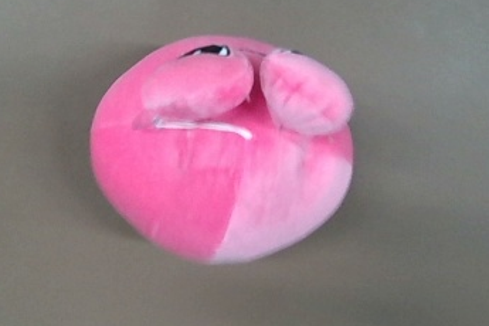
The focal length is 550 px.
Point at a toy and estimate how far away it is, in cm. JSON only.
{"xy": [221, 148], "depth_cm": 33.4}
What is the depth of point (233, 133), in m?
0.329
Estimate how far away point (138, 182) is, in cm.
37.1
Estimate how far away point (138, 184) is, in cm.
37.2
